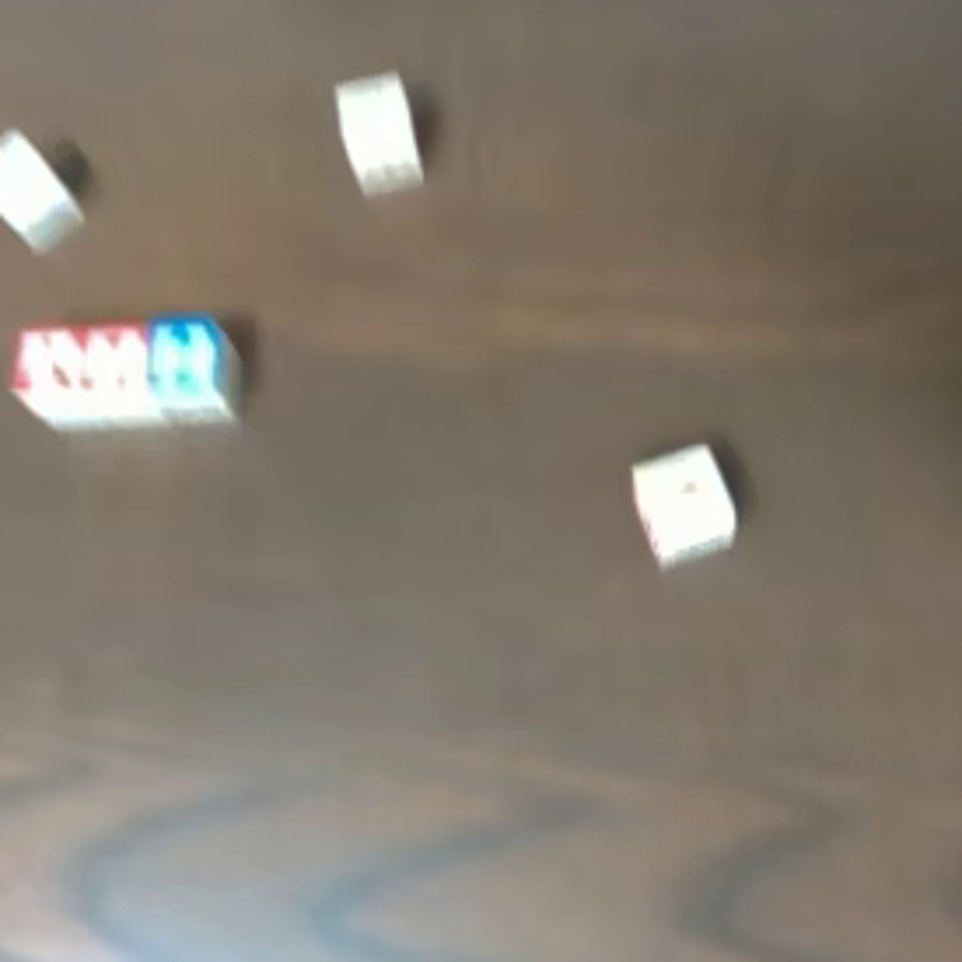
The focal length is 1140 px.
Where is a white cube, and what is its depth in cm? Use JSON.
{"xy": [683, 498], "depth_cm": 43.2}
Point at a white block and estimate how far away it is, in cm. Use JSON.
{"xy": [22, 187], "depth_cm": 53.9}
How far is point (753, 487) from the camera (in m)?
0.455
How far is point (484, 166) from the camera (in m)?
0.535
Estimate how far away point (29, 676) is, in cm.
47.4
